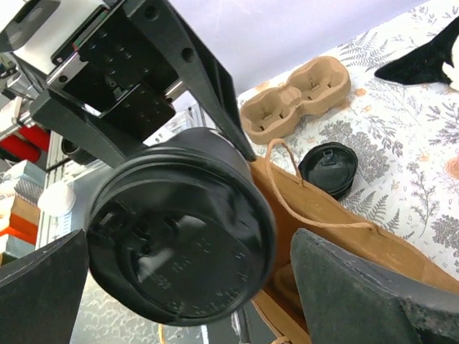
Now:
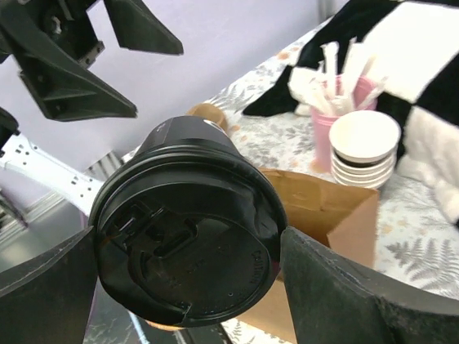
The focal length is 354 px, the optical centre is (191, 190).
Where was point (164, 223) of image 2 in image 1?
moved
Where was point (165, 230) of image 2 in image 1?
moved
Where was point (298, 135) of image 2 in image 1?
[444, 118]
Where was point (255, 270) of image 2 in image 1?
moved
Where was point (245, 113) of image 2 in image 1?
[378, 74]
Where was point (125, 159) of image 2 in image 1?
hidden
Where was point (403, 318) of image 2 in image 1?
on the gripper
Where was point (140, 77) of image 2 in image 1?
[257, 13]
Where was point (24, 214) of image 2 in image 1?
hidden
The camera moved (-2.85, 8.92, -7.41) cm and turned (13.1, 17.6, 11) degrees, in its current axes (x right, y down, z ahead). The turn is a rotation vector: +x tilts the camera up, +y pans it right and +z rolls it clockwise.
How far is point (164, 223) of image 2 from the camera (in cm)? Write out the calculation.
Same point in image 1: it moved, so can't triangulate
Depth: about 13.1 cm
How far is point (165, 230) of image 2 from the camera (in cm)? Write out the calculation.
Same point in image 1: it moved, so can't triangulate
Depth: about 13.3 cm
